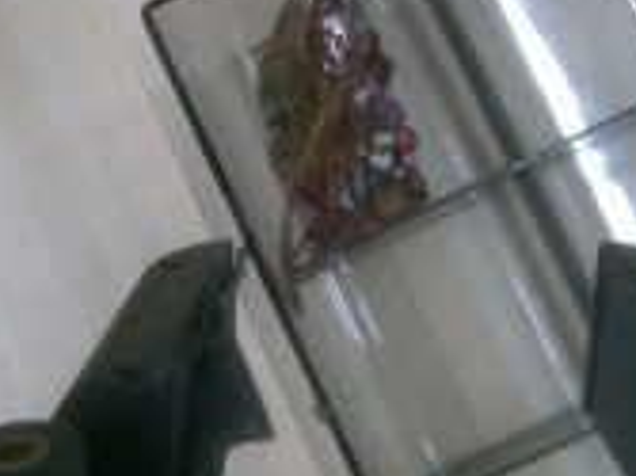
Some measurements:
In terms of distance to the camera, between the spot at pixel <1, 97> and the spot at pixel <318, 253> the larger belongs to the spot at pixel <1, 97>.
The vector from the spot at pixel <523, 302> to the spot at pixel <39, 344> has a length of 12.4 cm.
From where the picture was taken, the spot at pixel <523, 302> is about 20.3 cm away.
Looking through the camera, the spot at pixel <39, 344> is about 21.5 cm away.
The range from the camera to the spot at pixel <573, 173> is 20.3 cm.
